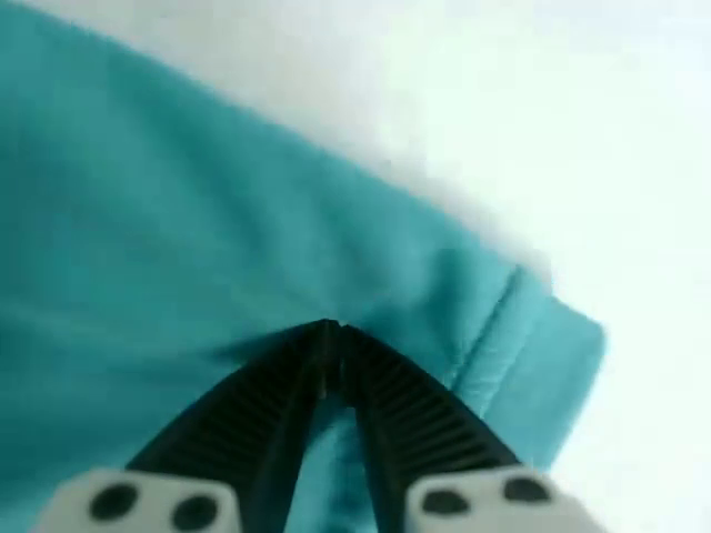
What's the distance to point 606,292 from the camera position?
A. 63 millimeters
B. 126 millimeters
B. 126 millimeters
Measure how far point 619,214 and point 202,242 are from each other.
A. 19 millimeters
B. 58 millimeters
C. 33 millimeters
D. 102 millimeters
D. 102 millimeters
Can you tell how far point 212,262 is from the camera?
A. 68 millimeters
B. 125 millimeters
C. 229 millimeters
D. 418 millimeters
B. 125 millimeters
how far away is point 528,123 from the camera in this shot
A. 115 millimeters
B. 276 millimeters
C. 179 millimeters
A. 115 millimeters
